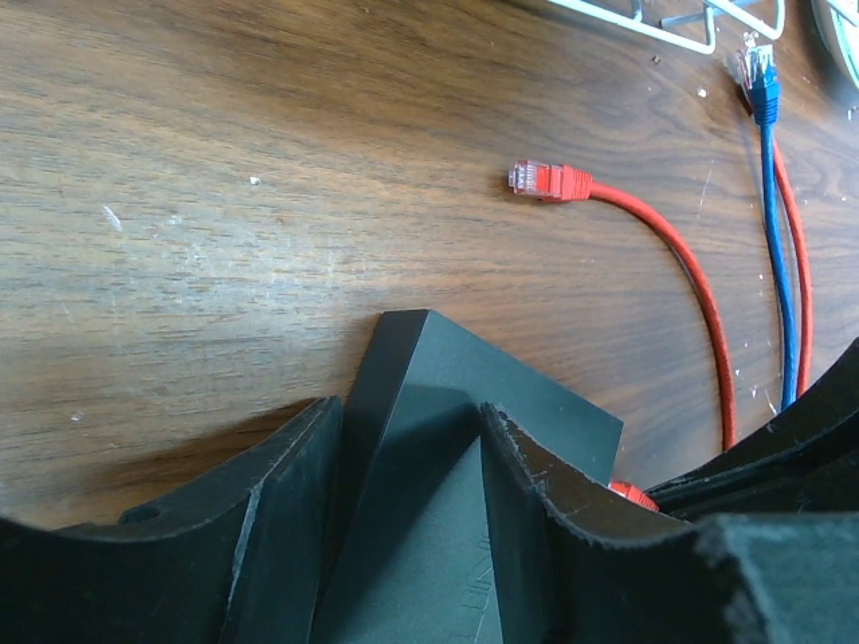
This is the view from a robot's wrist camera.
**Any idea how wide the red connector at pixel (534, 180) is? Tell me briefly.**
Looks like 0.013m.

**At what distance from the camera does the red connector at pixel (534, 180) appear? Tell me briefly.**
0.193m from the camera.

